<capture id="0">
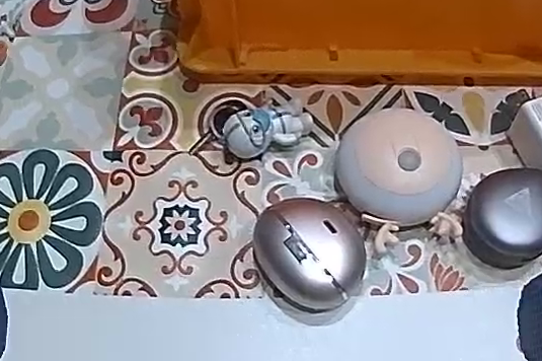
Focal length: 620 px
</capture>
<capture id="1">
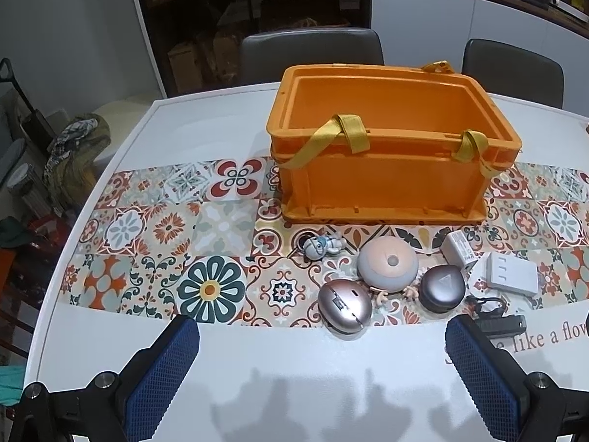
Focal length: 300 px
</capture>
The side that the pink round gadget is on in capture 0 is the right.
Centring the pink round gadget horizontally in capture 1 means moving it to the left.
